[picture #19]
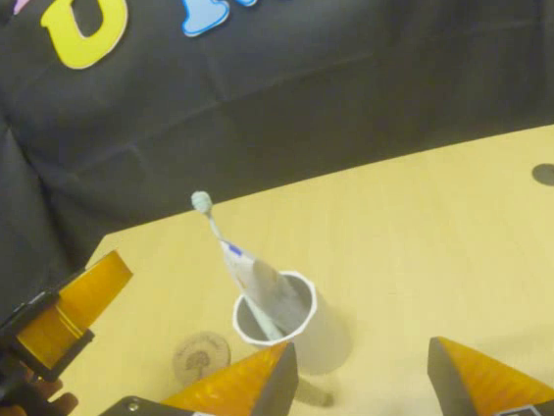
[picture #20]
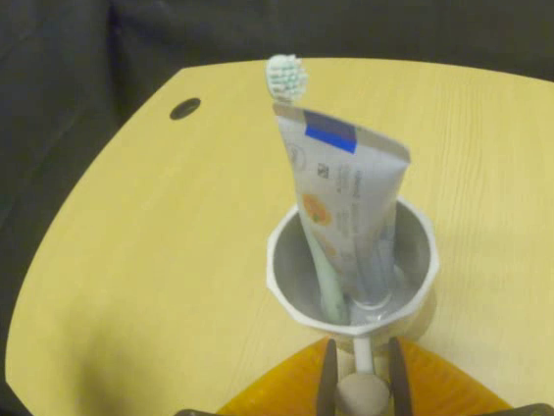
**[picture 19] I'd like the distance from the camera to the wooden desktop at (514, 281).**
0.249m

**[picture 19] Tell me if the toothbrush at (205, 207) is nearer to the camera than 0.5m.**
yep

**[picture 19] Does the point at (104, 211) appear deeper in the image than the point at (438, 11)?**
yep

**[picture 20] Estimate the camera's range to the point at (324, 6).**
0.417m

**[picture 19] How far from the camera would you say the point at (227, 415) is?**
0.084m

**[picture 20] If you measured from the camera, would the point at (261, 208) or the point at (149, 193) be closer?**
the point at (261, 208)

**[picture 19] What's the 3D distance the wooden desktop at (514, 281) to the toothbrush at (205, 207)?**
0.317m

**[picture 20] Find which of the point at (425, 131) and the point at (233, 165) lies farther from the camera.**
the point at (233, 165)

